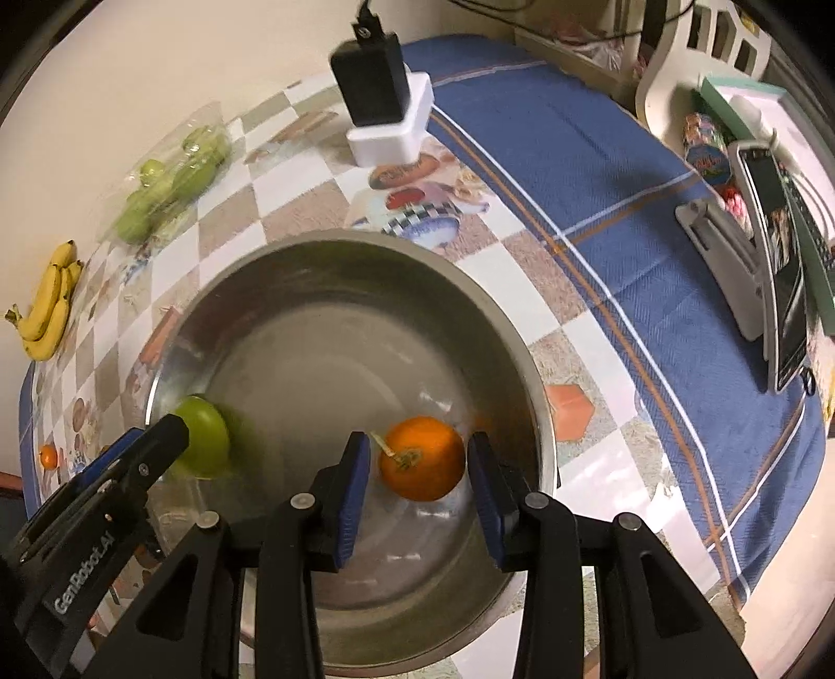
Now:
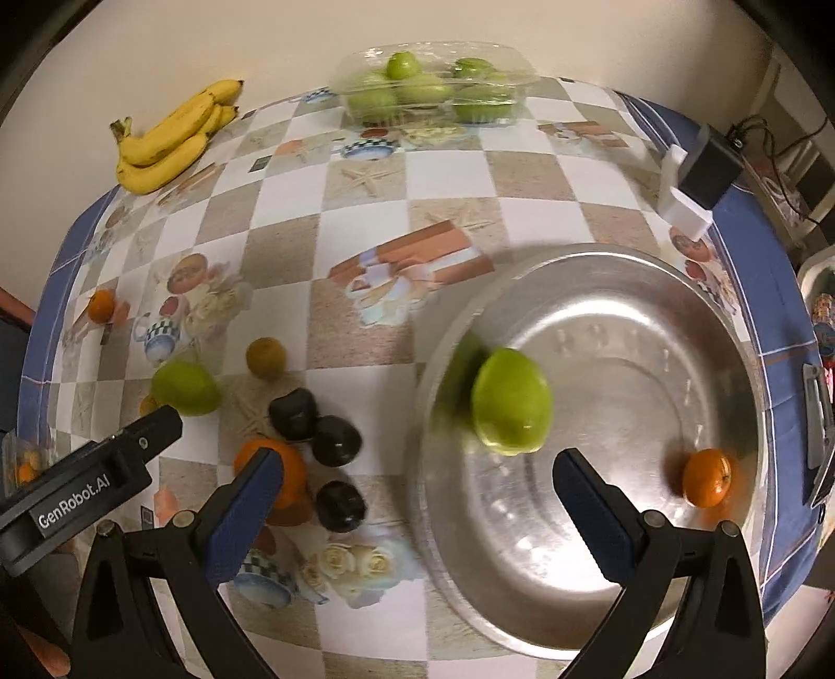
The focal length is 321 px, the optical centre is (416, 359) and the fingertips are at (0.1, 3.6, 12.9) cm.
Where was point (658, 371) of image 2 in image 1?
[352, 344]
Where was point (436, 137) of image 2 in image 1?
[172, 230]
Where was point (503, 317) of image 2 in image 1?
[183, 373]
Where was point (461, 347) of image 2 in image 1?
[156, 412]
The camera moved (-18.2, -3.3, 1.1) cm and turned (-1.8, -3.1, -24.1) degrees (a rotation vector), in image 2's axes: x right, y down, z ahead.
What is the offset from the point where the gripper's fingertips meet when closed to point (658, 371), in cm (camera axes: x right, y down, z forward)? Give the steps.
Match in image 1: (352, 344)
Lens distortion: too large to triangulate
Estimated depth ≈ 16.4 cm
Right of the camera ≈ 15.7 cm
Down from the camera ≈ 0.8 cm
Offset = (right, down, depth) - fingertips = (15.7, 0.8, 16.4) - (0.1, 3.6, 12.9) = (15.6, -2.8, 3.5) cm
Between the fingers? no
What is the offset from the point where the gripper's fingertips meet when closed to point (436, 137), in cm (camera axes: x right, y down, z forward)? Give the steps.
Match in image 1: (172, 230)
Lens distortion: too large to triangulate
Estimated depth ≈ 23.8 cm
Right of the camera ≈ 1.8 cm
Down from the camera ≈ -19.9 cm
Offset = (right, down, depth) - fingertips = (1.8, -19.9, 23.8) - (0.1, 3.6, 12.9) = (1.7, -23.5, 10.9) cm
Between the fingers? no
